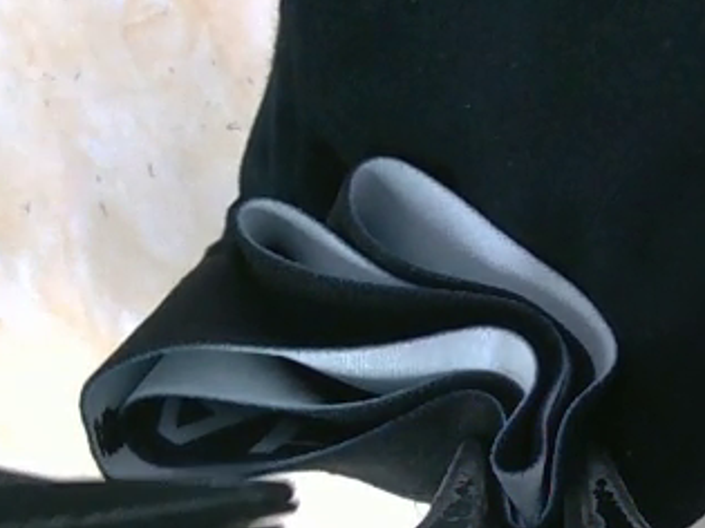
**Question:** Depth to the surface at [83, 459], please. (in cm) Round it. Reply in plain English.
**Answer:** The depth of the surface at [83, 459] is 27 cm.

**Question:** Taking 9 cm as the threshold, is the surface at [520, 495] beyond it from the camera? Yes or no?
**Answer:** yes

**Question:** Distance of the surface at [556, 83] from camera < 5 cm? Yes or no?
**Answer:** no

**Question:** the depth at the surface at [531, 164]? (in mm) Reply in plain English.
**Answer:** In camera coordinates, the surface at [531, 164] has a depth of 126 mm.

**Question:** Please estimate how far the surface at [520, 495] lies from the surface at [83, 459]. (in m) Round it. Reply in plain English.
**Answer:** A straight line from the surface at [520, 495] to the surface at [83, 459] would be 0.18 m long.

